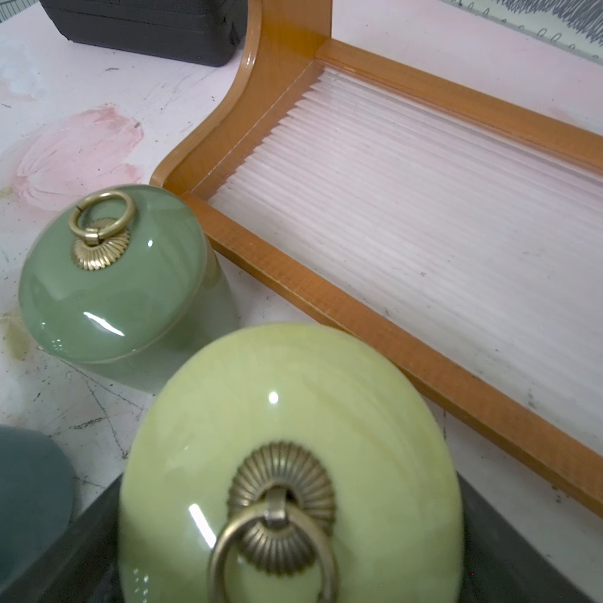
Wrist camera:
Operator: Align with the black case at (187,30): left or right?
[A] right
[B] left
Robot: B
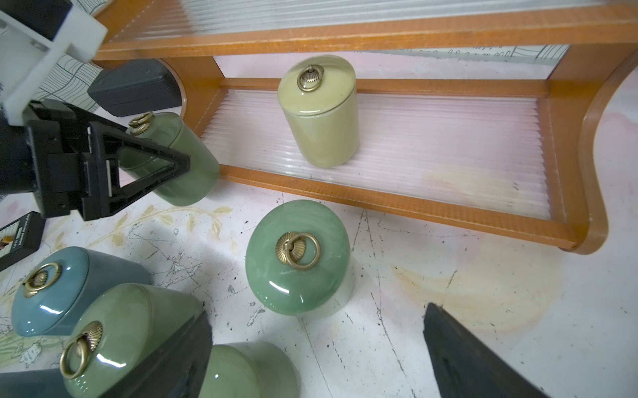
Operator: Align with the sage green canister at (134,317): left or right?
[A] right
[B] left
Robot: B
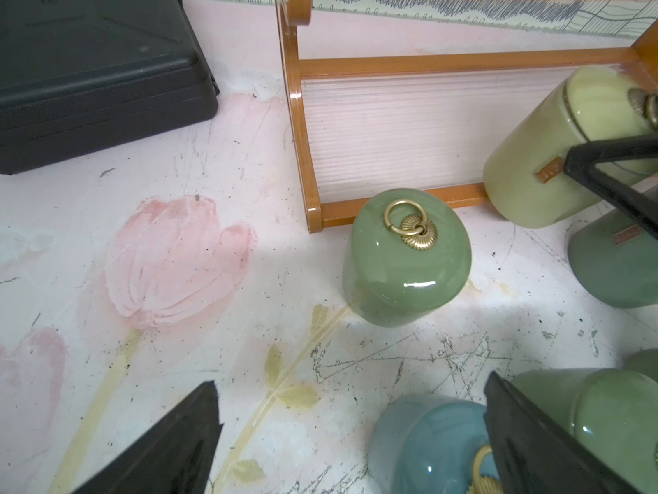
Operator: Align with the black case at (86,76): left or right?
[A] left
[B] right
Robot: A
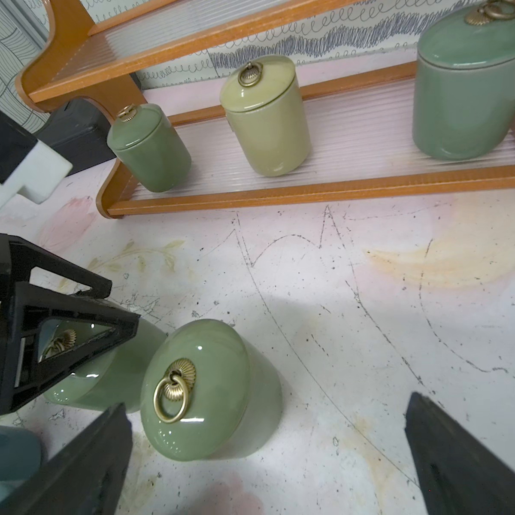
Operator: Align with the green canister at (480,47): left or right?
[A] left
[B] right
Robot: B
